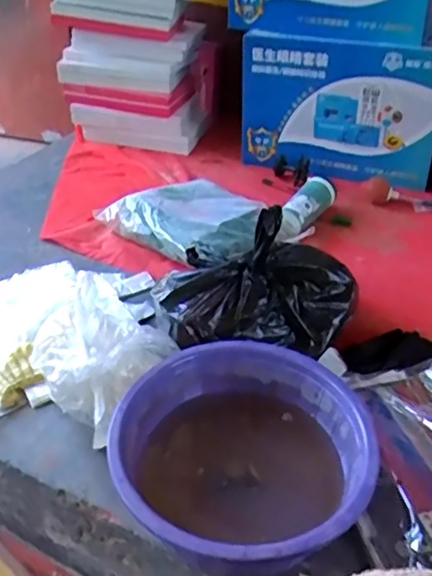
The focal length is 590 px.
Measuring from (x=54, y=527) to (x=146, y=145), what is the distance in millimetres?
1011

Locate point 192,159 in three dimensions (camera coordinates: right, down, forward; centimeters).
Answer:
(-5.9, -32.9, 149.8)

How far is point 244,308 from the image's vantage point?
0.850 metres

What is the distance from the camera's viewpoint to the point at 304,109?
1.326m

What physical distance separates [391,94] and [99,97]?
28.88 inches

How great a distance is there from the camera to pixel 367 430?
0.681 meters

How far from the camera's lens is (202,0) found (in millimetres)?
1526

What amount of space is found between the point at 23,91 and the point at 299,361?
1.604m

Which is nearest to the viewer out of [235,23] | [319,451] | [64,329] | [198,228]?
[319,451]

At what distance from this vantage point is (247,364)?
30.65 inches

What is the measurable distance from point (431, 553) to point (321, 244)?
0.609 meters

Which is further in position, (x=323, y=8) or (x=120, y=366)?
(x=323, y=8)

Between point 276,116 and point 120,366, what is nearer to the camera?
point 120,366

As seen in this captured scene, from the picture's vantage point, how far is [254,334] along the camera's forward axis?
864mm

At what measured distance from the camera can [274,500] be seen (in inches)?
26.58

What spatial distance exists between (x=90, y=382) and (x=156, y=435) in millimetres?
108

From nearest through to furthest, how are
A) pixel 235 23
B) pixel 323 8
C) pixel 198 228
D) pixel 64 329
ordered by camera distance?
pixel 64 329
pixel 198 228
pixel 323 8
pixel 235 23

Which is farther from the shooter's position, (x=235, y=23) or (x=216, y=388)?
(x=235, y=23)

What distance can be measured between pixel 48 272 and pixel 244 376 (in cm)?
46.4

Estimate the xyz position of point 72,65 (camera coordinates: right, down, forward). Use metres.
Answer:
(-0.371, -0.573, 1.488)

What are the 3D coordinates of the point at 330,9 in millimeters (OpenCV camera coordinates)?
(241, -586, 1211)

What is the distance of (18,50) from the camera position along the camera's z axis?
1.861 m

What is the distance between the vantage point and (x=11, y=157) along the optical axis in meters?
1.830
